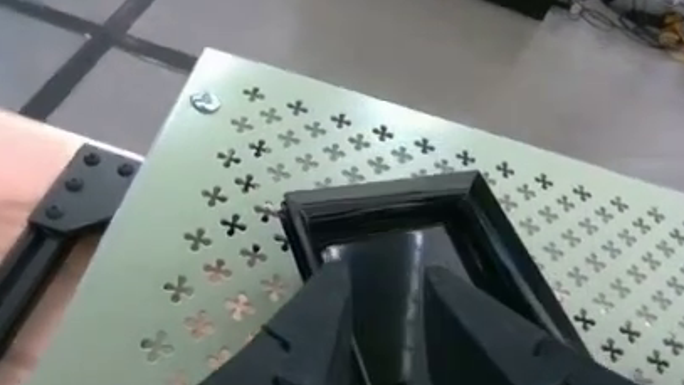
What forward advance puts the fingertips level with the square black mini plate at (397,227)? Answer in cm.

4.3

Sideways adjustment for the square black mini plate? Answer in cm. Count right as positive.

+0.4

